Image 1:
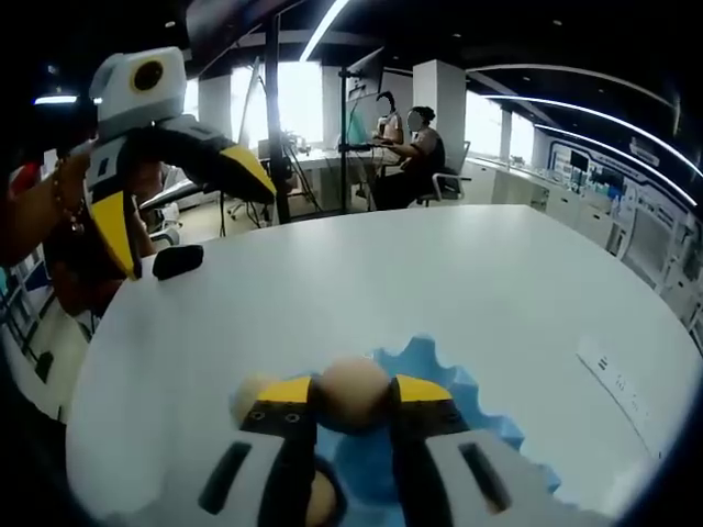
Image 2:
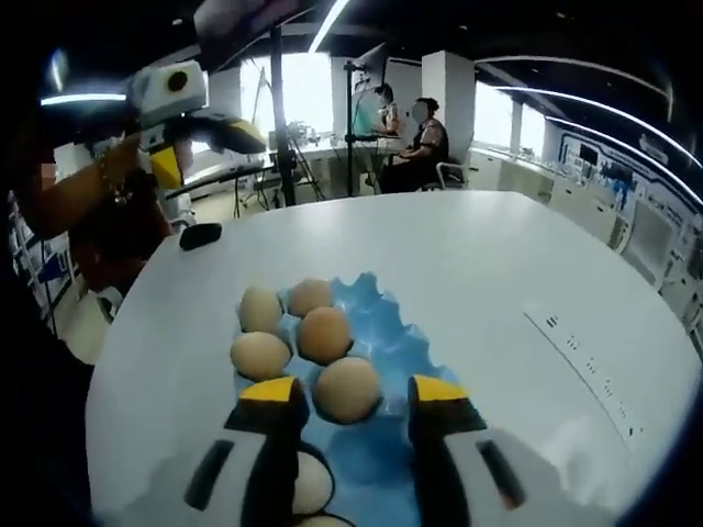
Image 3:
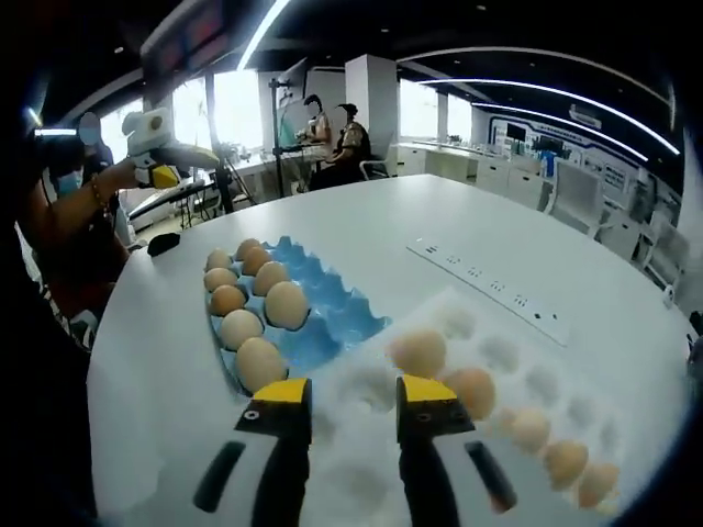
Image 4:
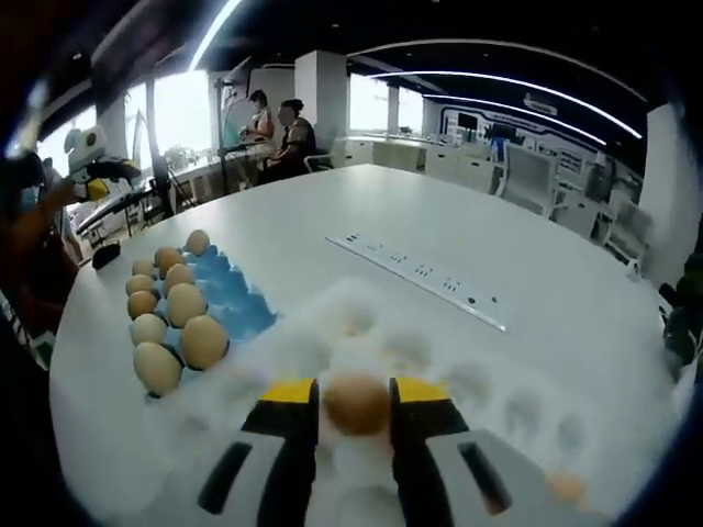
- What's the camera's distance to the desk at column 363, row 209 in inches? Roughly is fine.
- Around 18 inches
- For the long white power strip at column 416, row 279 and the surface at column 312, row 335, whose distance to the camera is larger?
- The long white power strip at column 416, row 279
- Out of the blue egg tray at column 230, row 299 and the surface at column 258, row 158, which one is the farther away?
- The surface at column 258, row 158
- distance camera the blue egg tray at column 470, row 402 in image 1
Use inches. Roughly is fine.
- Around 4 inches
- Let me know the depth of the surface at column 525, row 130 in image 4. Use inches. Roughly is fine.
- Around 174 inches
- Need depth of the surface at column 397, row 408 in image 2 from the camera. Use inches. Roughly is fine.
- Around 5 inches
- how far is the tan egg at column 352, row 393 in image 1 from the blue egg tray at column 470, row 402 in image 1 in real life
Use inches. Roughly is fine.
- Around 3 inches
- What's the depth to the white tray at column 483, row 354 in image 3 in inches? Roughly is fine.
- Around 6 inches
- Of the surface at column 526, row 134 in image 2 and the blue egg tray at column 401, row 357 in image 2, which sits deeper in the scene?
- The surface at column 526, row 134 in image 2
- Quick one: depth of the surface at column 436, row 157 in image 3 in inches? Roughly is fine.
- Around 109 inches
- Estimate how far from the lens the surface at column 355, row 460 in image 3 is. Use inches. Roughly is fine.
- Around 4 inches
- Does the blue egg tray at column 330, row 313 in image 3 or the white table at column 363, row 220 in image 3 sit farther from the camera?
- The white table
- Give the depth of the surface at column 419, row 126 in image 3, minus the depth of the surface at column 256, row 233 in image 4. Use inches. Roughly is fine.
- 170 inches
